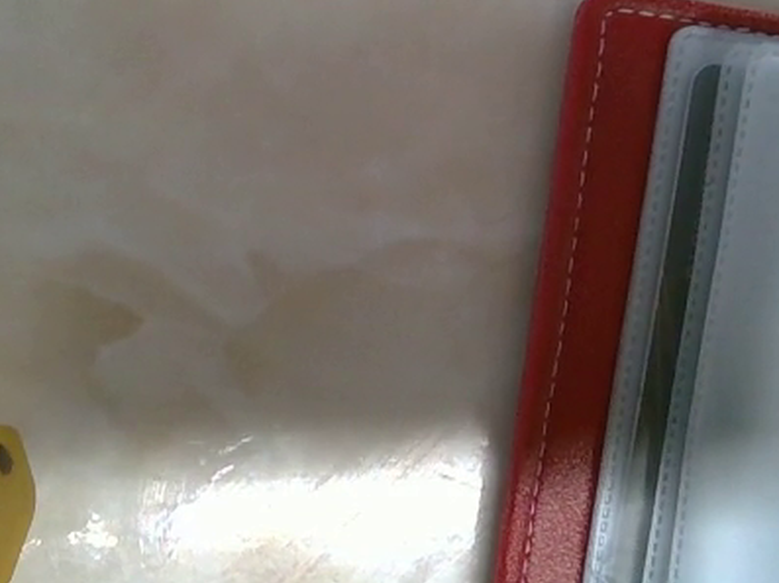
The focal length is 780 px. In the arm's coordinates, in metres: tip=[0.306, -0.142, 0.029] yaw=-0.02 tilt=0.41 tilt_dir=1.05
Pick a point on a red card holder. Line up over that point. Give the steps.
Red card holder: pixel (623, 30)
Spot straight below the gripper: (388, 415)
Offset right in the picture ~ 0.032 m
Offset up in the picture ~ 0.055 m
Picture right, in the arm's axes = (cos(yaw), sin(yaw)) = (cos(-0.02), sin(-0.02)) = (1.000, -0.020)
Picture up, in the arm's axes = (-sin(yaw), cos(yaw)) = (0.020, 1.000)
Move = offset right * picture right + offset up * picture up = 0.032 * (1.000, -0.020) + 0.055 * (0.020, 1.000) = (0.033, 0.054) m
New position = tip + move = (0.306, -0.142) + (0.033, 0.054) = (0.339, -0.088) m
Length of the move = sqrt(0.033**2 + 0.054**2) = 0.063 m
Lined up before moving (within 0.02 m)? 0.063 >= 0.02, so no
